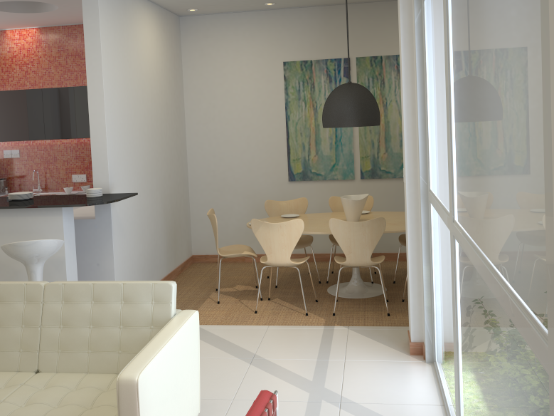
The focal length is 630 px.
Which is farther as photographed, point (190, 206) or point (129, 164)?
point (190, 206)

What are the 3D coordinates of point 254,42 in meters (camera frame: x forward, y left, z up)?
(7.79, 0.28, 2.08)

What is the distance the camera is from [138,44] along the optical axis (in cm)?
644

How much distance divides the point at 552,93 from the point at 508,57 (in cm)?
69

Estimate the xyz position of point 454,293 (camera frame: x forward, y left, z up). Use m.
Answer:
(3.24, -0.90, -0.43)

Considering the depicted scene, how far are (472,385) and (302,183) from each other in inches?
207

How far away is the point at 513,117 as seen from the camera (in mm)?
1774

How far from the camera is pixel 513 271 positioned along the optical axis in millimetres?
1879

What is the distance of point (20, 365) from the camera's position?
144 inches

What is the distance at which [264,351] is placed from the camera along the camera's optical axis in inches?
199

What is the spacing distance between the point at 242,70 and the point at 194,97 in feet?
2.37

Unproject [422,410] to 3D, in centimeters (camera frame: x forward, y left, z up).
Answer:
(398, -89, -123)

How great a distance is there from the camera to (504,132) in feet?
6.23

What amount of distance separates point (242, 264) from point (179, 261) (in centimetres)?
83

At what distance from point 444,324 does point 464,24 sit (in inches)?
78.6

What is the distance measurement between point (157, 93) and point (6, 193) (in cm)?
287

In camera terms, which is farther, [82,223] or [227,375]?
[82,223]

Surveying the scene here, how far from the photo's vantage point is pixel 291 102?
7813 mm

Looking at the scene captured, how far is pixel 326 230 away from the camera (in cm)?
613

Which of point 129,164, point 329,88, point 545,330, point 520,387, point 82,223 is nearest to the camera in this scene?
point 545,330

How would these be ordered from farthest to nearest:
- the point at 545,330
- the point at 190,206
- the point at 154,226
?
1. the point at 190,206
2. the point at 154,226
3. the point at 545,330

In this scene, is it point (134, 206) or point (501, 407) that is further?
point (134, 206)

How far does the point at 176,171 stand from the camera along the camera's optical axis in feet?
25.1
